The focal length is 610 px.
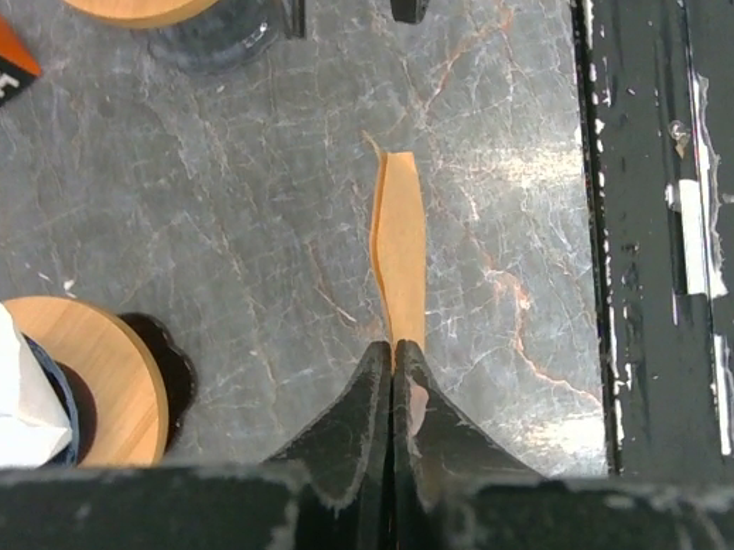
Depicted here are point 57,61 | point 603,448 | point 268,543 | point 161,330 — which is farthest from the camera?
point 57,61

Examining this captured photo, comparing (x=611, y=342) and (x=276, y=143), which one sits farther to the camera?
(x=276, y=143)

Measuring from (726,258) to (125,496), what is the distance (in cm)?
39.5

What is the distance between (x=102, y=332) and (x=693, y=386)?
0.328m

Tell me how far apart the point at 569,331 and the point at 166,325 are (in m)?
0.251

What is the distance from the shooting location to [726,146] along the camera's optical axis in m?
0.357

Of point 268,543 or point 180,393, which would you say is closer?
point 268,543

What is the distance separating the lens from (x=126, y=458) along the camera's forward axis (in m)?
0.292

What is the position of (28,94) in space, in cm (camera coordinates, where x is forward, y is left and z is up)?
(41.1, 22.0, 11.8)

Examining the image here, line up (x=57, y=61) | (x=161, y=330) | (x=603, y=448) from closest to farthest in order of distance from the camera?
(x=603, y=448) → (x=161, y=330) → (x=57, y=61)

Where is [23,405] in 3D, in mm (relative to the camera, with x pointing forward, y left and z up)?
(220, 120, -46)

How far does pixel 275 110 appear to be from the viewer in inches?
15.43

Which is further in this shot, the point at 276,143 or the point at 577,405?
the point at 276,143

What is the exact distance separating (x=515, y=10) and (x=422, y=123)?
0.092m

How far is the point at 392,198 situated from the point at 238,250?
24.1 cm

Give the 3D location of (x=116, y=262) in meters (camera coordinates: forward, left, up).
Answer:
(0.398, 0.159, 0.008)

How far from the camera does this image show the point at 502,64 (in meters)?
0.378

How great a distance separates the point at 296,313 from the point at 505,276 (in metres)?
0.131

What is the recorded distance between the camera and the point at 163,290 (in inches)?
15.51

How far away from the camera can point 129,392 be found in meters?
0.294

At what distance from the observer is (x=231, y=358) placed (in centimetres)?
38.7

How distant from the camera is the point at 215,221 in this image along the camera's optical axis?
393 mm

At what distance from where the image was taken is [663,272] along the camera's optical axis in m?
0.360
